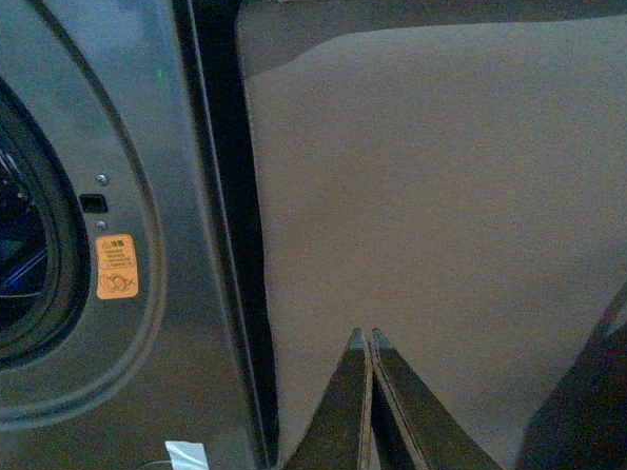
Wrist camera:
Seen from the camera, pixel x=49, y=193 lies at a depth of 31.9 cm.
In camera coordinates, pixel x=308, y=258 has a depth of 34.1 cm.
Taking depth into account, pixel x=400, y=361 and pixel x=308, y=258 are 25.9 cm apart.
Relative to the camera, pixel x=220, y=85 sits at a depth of 29.5 cm.
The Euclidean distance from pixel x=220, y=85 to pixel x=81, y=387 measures 32.9 cm.
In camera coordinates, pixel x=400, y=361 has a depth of 8.3 cm.
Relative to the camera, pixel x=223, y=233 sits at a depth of 33.6 cm.
